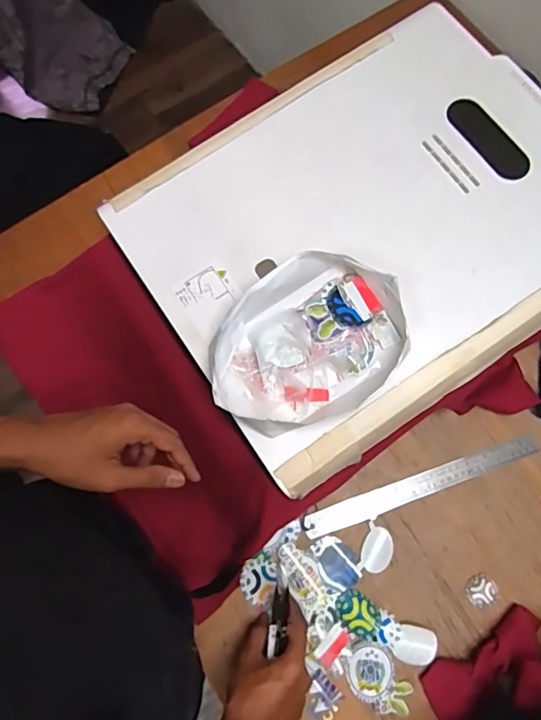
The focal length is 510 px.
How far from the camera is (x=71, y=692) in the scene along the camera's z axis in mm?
321

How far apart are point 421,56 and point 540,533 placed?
61.8 centimetres

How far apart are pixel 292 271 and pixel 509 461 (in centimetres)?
39.6

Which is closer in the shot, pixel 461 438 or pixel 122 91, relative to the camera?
pixel 461 438

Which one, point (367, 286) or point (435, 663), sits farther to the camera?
point (435, 663)

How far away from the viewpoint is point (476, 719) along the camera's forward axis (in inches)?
22.13

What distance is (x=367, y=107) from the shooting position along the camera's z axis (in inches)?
24.07

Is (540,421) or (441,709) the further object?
(540,421)

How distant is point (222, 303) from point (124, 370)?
0.20 m

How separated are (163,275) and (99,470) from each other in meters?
0.23

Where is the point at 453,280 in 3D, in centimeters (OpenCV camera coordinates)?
(20.2, -8.8, 55.9)

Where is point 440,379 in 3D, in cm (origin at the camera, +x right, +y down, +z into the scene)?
(17.9, 2.1, 53.3)

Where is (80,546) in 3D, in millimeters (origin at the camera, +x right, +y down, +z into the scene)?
(-154, 150, 419)

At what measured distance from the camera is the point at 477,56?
624mm

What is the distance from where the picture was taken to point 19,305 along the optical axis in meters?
0.74

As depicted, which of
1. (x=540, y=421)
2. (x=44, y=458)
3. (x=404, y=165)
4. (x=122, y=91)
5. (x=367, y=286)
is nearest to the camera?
(x=44, y=458)

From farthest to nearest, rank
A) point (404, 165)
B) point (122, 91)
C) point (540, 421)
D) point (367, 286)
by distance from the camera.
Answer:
1. point (122, 91)
2. point (540, 421)
3. point (404, 165)
4. point (367, 286)

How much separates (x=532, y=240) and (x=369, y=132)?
22.6 cm

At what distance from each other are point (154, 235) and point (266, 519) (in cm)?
35.2

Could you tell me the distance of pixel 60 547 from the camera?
398 millimetres

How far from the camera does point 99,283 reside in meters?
0.68

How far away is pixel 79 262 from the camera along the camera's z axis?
2.325 ft

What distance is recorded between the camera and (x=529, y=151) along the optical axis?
58.2 cm
